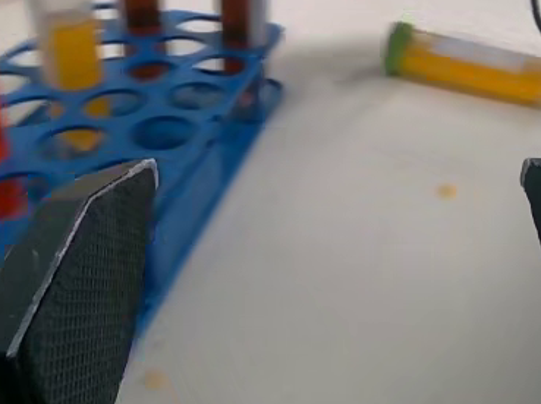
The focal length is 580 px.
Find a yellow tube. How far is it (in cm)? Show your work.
Position in the image: (453, 62)
Opposite edges: (470, 91), (482, 44)
Apparent span = √((482 - 470)² + (91 - 44)²) = 49 px
Actual span ≈ 3.0 cm
Depth = focal length · actual span / apparent span = 580 · 3.0 / 49 = 35.5 cm
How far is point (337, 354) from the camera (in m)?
0.20
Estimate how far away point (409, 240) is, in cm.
24.7
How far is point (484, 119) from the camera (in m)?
0.34
